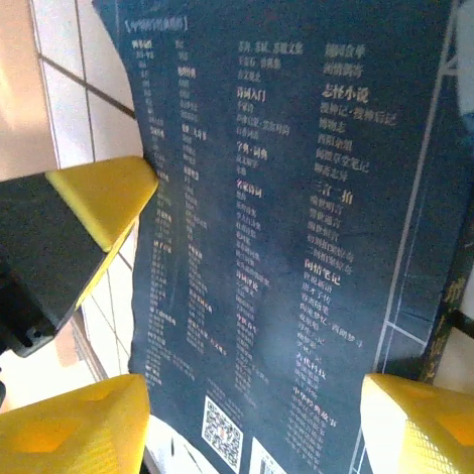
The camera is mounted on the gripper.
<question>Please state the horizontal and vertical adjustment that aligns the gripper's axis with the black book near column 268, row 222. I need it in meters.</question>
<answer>0.003 m to the right and 0.031 m up should do it.</answer>
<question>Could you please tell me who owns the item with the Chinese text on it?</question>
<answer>Sorry, the photo can't show that.</answer>
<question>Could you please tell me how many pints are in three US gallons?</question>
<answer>There are 24 US pints in three US gallons.</answer>
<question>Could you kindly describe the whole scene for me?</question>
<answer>A dark blue book cover with columns of pale Chinese text fills most of the view, with a QR code near its bottom edge. Yellow gripper parts reach in from the left and along the bottom, along with a black part on the left. Behind the book on the left is a light tiled surface with dark lines between the tiles.</answer>
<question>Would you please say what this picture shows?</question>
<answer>It shows a dark blue book cover printed with columns of Chinese text and a QR code, seen close up with yellow and black gripper parts around it.</answer>
